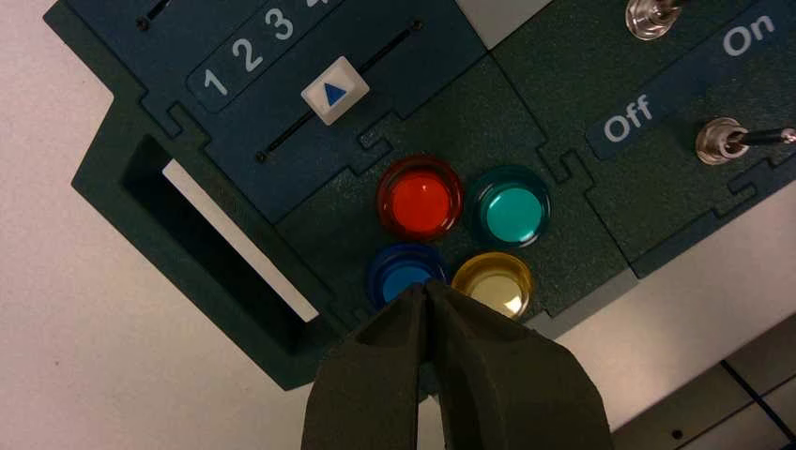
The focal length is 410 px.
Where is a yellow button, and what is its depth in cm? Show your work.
Position in the image: (493, 284)
Edges: (464, 263), (531, 297)
Apparent span = √((531 − 464)² + (297 − 263)²) = 75 px
True span ≈ 2.9 cm
Depth = focal length × true span ÷ apparent span = 410 × 2.9 ÷ 75 = 15.9 cm
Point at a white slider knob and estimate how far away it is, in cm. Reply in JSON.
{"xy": [334, 91], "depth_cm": 12.3}
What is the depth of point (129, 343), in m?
0.259
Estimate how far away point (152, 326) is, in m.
0.255
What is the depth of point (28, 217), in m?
0.233
